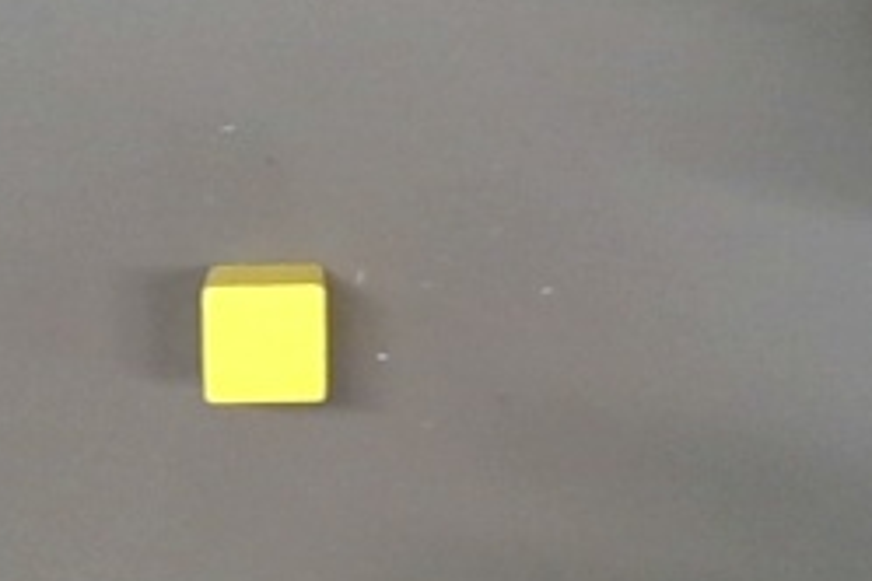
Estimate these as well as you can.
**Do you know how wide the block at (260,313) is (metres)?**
~0.050 m

